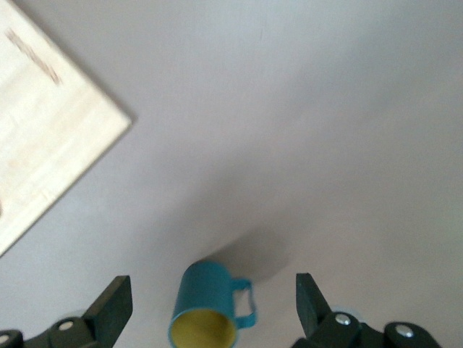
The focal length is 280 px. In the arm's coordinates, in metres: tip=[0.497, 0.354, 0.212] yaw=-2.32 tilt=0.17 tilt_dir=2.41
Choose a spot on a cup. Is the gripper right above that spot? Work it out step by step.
Cup: pixel (205, 308)
Going straight down, the gripper lands at: (222, 175)
Error right in the image ≈ -0.018 m
Error up in the image ≈ -0.115 m
Image right, in the arm's axes = (cos(yaw), sin(yaw)) = (cos(-2.32), sin(-2.32)) = (-0.681, -0.732)
Image up, in the arm's axes = (-sin(yaw), cos(yaw)) = (0.732, -0.681)
Move = error right × image right + error up × image up = -0.018 × (-0.681, -0.732) + (-0.115) × (0.732, -0.681) = (-0.072, 0.091) m
Goal = tip + move = (0.497, 0.354) + (-0.072, 0.091) = (0.425, 0.445) m
Length of the move = √((-0.072)² + 0.091²) = 0.116 m
Lined up (within 0.02 m)? 0.116 ≥ 0.02, so no
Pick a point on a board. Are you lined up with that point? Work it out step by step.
Board: pixel (60, 122)
Going straight down, the gripper lands at: (222, 175)
Error right in the image ≈ -0.181 m
Error up in the image ≈ 0.073 m
Image right, in the arm's axes = (cos(yaw), sin(yaw)) = (cos(-2.32), sin(-2.32)) = (-0.681, -0.732)
Image up, in the arm's axes = (-sin(yaw), cos(yaw)) = (0.732, -0.681)
Move = error right × image right + error up × image up = -0.181 × (-0.681, -0.732) + 0.073 × (0.732, -0.681) = (0.177, 0.083) m
Goal = tip + move = (0.497, 0.354) + (0.177, 0.083) = (0.674, 0.437) m
Length of the move = √(0.177² + 0.083²) = 0.195 m
Lined up (within 0.02 m)? 0.195 ≥ 0.02, so no
